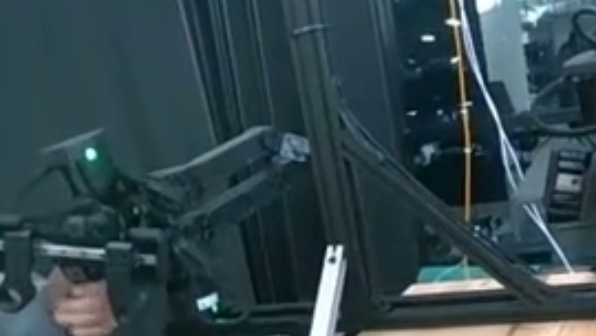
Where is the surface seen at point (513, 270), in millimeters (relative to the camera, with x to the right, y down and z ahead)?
(239, 113, 769)

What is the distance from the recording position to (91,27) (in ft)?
8.421

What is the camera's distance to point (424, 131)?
146.73 inches

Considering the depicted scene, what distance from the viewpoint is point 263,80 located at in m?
3.008

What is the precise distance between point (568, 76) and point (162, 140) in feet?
7.179

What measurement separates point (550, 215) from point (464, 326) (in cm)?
27.4

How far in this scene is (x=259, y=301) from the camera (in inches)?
116.52

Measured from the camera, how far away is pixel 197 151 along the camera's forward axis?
2.784 meters

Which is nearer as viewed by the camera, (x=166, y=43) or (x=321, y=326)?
(x=321, y=326)

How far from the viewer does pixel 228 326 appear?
947mm

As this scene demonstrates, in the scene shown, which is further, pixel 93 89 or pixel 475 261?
pixel 93 89

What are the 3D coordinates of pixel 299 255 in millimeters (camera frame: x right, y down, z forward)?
(14, 371, 3112)

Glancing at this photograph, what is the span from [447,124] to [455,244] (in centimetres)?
294.8

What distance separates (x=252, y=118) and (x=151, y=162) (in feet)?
1.605

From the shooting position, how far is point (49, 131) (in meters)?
2.446

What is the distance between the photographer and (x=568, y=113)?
2.040 feet

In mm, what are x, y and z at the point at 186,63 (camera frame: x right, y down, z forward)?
(-378, -370, 2791)

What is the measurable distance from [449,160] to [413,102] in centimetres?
34.8

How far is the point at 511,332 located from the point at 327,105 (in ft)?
1.072

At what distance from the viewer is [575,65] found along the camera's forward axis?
1.995 feet
